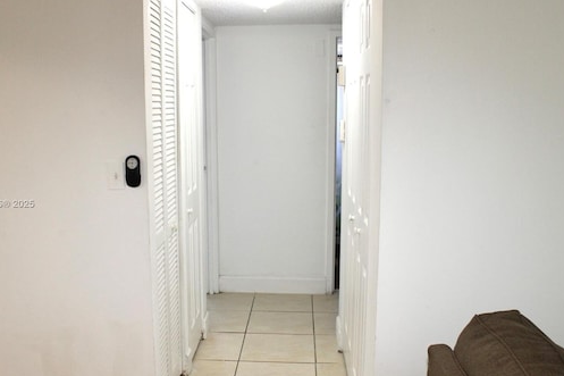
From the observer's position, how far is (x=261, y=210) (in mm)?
4737

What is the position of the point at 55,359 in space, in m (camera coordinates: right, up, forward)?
(-0.98, -0.74, 2.65)

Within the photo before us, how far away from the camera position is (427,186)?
2.25 m

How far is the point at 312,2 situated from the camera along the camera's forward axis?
144 inches

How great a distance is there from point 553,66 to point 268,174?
107 inches

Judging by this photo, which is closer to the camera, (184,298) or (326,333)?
(184,298)

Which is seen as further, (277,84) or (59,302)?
(277,84)

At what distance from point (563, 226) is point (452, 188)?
41cm

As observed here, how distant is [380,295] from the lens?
7.57ft

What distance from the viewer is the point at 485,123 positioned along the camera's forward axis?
2218 mm

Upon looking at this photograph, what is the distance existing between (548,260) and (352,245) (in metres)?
1.08

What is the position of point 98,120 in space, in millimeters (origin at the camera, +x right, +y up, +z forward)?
(-737, 269, 2503)

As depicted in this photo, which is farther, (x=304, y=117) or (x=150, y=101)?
(x=304, y=117)

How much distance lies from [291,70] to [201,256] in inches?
61.1

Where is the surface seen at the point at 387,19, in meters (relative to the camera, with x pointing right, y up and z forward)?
(0.35, 0.56, 2.14)

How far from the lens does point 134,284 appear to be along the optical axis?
259 cm

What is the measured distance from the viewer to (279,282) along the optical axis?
481 cm

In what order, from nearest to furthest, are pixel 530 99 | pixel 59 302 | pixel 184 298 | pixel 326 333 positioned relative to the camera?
pixel 530 99
pixel 59 302
pixel 184 298
pixel 326 333

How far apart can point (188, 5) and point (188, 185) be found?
0.98 m

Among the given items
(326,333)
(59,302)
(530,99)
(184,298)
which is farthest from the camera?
(326,333)

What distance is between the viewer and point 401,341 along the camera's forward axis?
234 cm

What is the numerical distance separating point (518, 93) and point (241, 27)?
2702 millimetres

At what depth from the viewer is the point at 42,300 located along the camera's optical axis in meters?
2.62
